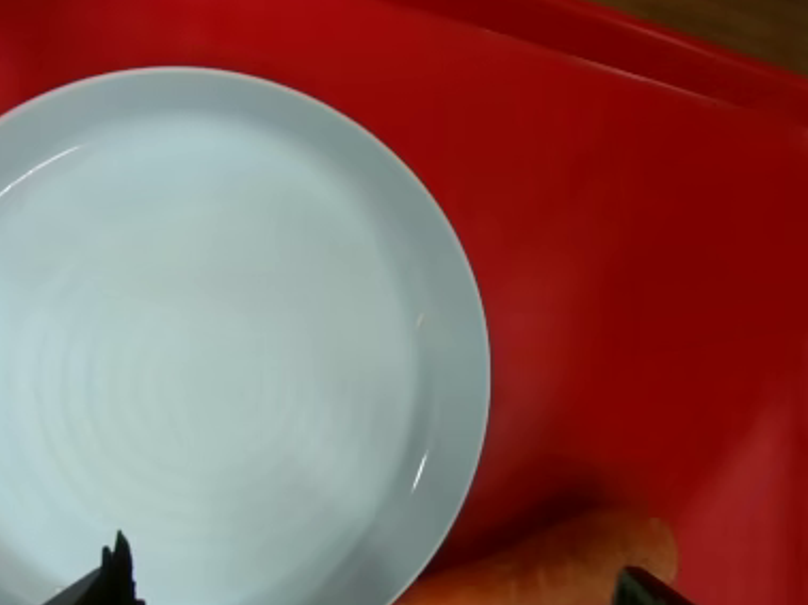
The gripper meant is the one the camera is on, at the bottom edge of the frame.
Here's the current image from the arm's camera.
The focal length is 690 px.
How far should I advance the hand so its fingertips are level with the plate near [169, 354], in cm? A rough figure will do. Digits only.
13
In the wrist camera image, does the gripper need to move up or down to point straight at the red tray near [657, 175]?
up
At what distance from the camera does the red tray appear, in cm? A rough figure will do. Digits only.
29
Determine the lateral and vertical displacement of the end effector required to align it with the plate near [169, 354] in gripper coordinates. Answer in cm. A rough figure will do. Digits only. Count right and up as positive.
(-7, -2)
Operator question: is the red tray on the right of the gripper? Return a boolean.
True
